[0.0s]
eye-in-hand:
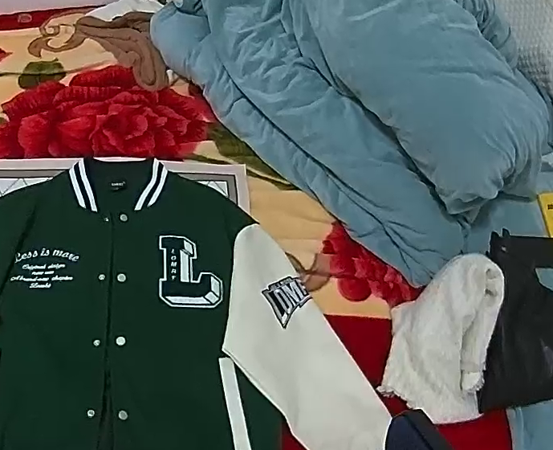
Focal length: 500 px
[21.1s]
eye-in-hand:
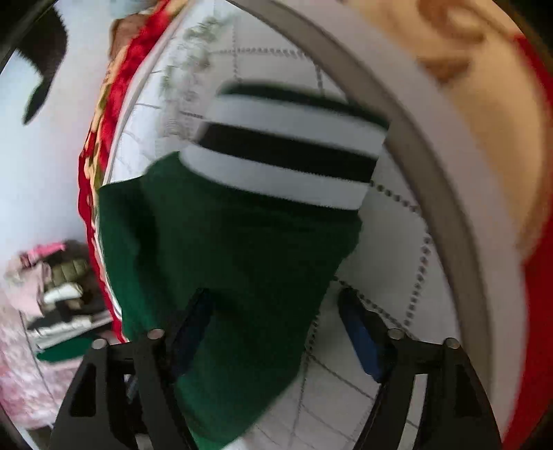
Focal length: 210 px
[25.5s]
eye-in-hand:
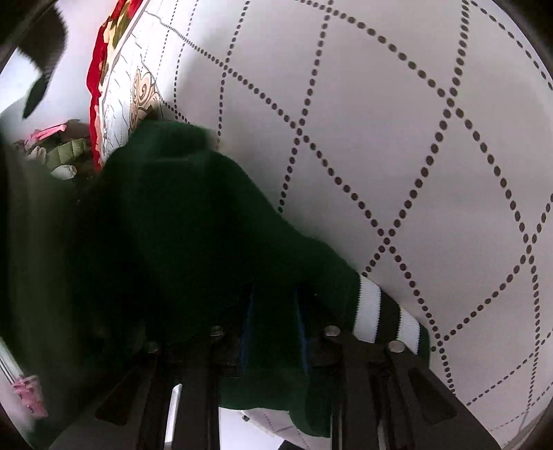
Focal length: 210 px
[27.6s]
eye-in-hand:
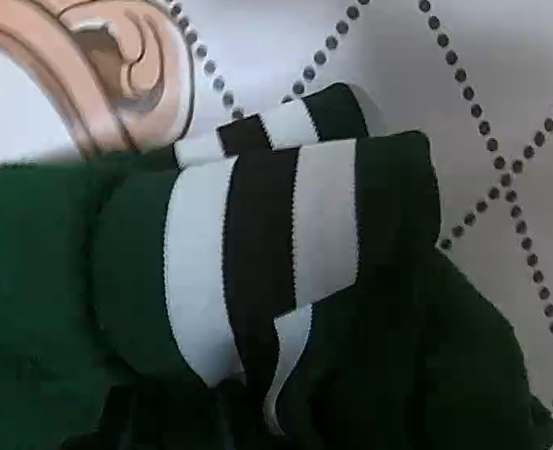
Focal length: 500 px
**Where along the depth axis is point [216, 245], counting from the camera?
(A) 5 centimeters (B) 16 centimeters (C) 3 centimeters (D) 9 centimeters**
D

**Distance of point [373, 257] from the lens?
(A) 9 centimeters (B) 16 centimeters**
A

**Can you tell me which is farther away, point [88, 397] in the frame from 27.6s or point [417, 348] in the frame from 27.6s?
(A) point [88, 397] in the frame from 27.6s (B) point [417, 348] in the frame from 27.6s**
A

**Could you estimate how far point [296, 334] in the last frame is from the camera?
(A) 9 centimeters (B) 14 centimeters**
A

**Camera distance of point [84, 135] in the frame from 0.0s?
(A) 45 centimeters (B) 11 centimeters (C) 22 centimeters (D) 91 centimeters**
D

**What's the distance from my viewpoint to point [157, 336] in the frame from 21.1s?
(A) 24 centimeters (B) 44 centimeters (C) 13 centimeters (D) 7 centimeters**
D

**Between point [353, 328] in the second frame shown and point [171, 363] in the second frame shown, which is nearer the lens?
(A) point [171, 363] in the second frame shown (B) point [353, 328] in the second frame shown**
A

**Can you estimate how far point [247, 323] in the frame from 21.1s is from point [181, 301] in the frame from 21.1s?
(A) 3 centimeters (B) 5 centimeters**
B

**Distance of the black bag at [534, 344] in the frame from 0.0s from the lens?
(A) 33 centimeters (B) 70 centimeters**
B

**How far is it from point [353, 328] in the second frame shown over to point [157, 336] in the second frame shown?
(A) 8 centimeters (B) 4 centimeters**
A

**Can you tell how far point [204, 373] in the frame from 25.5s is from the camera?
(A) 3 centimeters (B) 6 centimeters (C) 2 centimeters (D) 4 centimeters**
B

